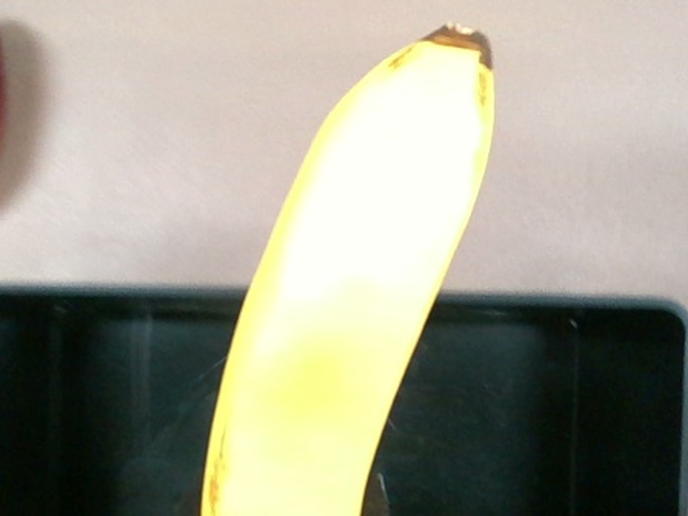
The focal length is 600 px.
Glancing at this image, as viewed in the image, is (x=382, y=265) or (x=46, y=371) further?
(x=46, y=371)

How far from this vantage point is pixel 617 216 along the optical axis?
33.8 cm

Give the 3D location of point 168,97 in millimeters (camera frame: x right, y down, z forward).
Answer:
(-103, -93, 352)

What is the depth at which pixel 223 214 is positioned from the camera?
346mm

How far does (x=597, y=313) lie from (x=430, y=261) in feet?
0.65

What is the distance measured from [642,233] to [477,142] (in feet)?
0.87

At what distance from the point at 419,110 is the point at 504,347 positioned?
0.813 feet

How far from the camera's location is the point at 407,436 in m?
0.33

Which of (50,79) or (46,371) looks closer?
(46,371)

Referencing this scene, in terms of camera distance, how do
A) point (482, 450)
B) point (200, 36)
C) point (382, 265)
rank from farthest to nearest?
point (200, 36) > point (482, 450) > point (382, 265)

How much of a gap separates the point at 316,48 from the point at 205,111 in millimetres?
73

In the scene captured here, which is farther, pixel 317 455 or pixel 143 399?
pixel 143 399

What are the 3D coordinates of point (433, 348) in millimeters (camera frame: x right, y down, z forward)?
(50, 51, 335)

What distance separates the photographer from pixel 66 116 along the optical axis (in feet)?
1.16

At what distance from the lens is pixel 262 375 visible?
0.361 ft

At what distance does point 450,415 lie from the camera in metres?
0.33

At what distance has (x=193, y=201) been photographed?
0.35 metres

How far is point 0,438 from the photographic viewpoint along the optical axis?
0.30m

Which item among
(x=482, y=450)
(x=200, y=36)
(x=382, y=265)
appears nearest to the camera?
(x=382, y=265)

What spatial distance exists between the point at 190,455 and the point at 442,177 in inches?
11.18

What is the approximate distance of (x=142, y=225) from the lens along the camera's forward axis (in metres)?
0.35

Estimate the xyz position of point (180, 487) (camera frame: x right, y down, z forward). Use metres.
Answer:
(-0.096, 0.135, 0.338)

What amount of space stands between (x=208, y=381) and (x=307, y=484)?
0.24 metres
